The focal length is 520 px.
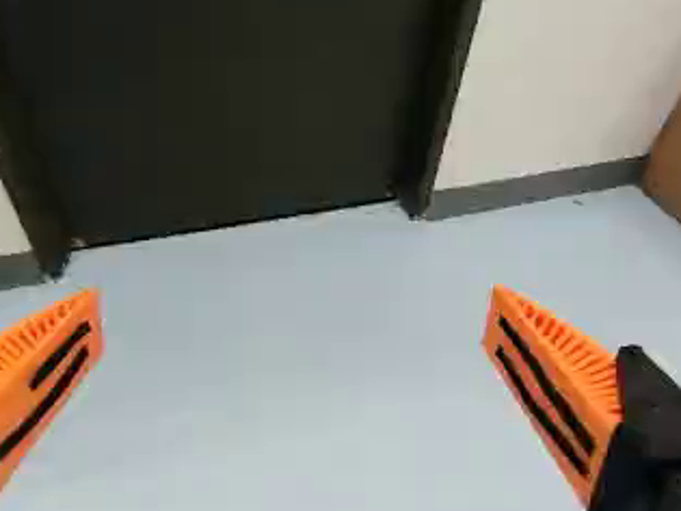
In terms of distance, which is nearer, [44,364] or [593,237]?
[44,364]

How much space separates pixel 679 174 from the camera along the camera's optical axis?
144.8cm

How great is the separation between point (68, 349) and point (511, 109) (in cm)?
125.5

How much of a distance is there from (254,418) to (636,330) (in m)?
0.84

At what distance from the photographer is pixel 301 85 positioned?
3.589ft

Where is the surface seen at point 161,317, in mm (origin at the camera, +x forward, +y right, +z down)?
(1088, -385, 129)

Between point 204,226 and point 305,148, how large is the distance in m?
0.33

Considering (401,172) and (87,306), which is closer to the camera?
(87,306)

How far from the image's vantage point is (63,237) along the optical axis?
3.730 ft

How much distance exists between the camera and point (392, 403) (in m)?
1.02

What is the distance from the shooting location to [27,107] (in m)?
0.91

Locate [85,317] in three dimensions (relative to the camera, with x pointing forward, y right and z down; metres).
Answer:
(0.165, -0.084, 0.020)

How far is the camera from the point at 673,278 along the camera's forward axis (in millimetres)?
1337

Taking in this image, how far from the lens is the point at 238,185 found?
4.038ft

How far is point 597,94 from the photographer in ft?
4.28

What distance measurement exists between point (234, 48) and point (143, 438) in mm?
751

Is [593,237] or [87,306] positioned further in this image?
[593,237]

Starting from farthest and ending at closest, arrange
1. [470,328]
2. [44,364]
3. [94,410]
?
[470,328], [94,410], [44,364]

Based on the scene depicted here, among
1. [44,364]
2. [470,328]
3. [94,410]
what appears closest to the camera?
[44,364]

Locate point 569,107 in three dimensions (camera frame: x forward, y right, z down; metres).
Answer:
(1.306, 0.557, -0.369)

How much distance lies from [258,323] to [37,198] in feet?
1.74

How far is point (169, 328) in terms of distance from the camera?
3.516ft

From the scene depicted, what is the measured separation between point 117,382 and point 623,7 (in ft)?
4.29
